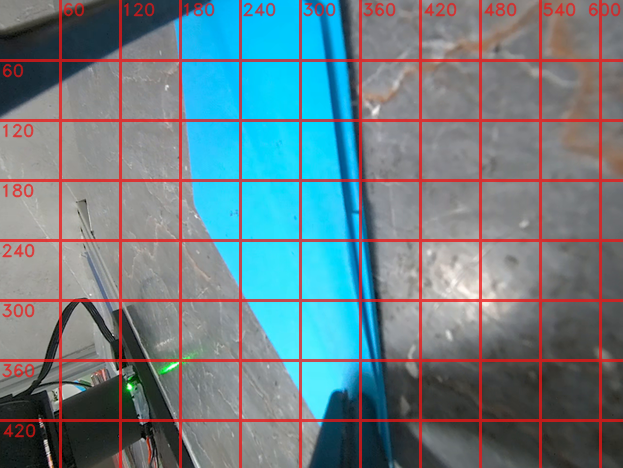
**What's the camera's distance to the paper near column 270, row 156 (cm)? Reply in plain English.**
The distance between the lens and the paper near column 270, row 156 is 10.5 cm.

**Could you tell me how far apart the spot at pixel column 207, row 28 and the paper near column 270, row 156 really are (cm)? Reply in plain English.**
A straight line from the spot at pixel column 207, row 28 to the paper near column 270, row 156 would be 5.3 cm long.

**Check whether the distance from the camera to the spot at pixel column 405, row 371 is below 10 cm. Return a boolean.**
true

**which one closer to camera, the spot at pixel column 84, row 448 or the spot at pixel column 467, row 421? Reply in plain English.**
Of the spot at pixel column 84, row 448 and the spot at pixel column 467, row 421, nearest the camera position is the spot at pixel column 467, row 421.

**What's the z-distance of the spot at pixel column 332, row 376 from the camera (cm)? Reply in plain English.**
From the lens, the spot at pixel column 332, row 376 is about 10.3 cm away.

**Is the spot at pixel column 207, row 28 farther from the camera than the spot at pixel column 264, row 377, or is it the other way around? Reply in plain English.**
Comparing the spot at pixel column 264, row 377 and the spot at pixel column 207, row 28, the more distant object is the spot at pixel column 264, row 377.

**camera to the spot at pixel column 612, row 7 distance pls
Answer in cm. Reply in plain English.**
From where the picture was taken, the spot at pixel column 612, row 7 is about 3.7 cm away.

